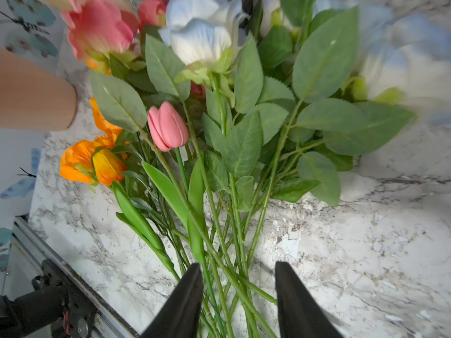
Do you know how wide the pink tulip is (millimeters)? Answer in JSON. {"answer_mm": 32}
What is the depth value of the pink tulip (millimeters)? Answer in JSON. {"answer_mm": 174}
